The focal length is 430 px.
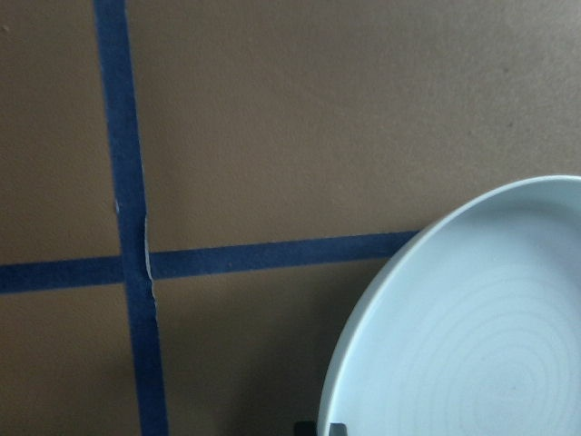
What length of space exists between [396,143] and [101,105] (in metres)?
0.114

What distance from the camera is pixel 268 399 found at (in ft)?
0.587

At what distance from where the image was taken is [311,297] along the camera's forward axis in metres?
0.177

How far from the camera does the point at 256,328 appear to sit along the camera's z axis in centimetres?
17.4

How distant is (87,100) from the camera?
0.495ft

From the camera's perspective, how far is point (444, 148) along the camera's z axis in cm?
18.1

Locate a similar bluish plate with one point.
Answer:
[472,336]

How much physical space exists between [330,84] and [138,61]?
72mm

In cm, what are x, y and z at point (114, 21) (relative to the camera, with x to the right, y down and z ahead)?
(-6.1, -7.2, 15.0)

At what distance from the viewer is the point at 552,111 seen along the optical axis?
0.190m

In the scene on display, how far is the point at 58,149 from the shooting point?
0.495 feet

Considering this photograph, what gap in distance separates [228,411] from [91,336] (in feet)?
0.204

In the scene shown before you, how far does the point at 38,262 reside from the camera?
154 millimetres

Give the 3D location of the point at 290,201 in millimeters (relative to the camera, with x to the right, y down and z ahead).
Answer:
(0, -10, 171)

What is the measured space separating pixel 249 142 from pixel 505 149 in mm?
112
